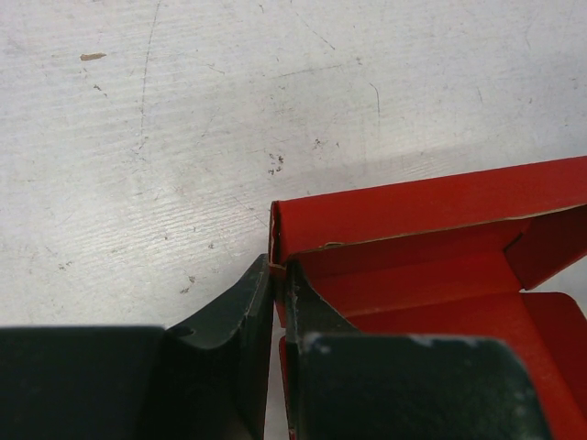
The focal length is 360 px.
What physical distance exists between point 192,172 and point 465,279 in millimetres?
154

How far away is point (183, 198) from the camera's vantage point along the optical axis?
0.613 ft

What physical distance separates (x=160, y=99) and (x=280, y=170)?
0.074 metres

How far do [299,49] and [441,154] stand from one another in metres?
0.103

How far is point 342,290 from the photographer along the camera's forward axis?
183 millimetres

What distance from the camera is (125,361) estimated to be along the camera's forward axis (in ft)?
0.104

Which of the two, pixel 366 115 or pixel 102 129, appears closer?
pixel 102 129

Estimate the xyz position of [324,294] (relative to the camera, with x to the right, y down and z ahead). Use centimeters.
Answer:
(1.6, 3.5, 18.1)

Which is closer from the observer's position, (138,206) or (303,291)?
(303,291)

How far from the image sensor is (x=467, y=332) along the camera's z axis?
17.8cm

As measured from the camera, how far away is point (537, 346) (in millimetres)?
170

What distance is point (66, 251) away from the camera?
17.5 centimetres

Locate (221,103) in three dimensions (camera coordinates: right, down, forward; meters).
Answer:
(-0.038, -0.066, 0.195)

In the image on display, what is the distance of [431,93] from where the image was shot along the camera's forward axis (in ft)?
0.709

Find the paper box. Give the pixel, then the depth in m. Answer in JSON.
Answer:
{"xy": [432, 211], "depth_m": 0.123}

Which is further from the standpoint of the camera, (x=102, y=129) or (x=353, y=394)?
(x=102, y=129)

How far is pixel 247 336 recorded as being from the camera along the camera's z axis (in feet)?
0.240

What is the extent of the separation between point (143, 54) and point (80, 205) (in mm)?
87
